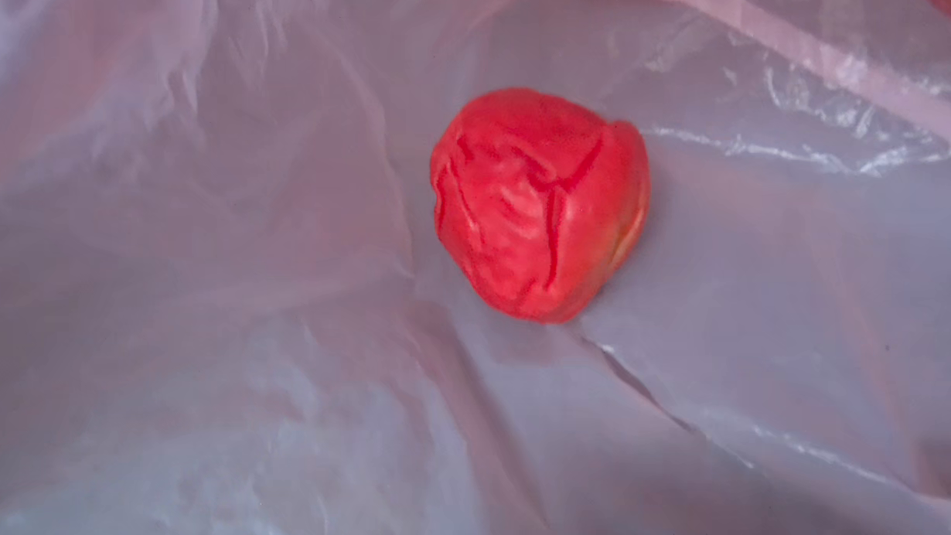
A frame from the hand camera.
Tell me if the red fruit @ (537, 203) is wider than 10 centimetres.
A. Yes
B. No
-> B
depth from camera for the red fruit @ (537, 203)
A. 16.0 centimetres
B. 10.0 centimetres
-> A
